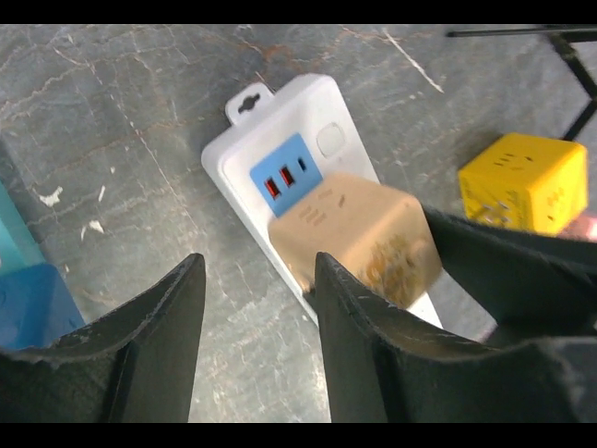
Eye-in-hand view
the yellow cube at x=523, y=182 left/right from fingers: right: 7.0 inches
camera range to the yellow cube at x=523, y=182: 10.6 inches
